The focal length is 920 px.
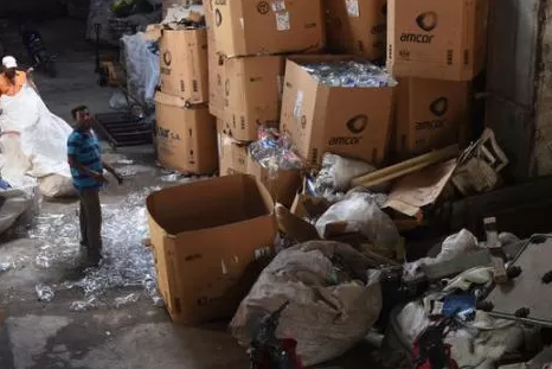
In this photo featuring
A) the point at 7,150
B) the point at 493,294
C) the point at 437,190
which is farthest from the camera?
the point at 7,150

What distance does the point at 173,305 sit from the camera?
590 centimetres

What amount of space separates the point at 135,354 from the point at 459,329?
6.41 ft

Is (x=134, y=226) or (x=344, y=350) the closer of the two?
(x=344, y=350)

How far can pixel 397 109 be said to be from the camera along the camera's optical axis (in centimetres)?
730

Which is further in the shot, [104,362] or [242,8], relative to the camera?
[242,8]

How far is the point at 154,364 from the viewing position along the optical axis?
546 cm

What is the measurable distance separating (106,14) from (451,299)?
35.0 feet

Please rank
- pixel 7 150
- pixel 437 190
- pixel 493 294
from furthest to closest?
pixel 7 150 > pixel 437 190 > pixel 493 294

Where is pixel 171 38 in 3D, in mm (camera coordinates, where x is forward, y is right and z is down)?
(8969, -978, -1373)

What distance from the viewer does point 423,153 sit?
7326 mm

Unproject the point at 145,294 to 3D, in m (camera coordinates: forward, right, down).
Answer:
(6.40, -0.89, 0.76)

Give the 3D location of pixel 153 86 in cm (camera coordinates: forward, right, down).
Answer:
(1091, -140, -113)

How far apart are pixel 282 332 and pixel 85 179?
237cm

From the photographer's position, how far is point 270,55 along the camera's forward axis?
7.96 metres

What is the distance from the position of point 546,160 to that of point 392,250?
1371mm

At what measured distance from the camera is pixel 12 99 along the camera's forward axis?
8.59 meters

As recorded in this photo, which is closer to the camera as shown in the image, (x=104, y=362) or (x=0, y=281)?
(x=104, y=362)

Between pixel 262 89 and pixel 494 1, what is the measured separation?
7.21 ft

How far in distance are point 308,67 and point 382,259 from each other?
223cm

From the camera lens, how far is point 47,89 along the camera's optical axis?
41.3 ft

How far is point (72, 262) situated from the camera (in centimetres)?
698

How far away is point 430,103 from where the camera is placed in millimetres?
7203
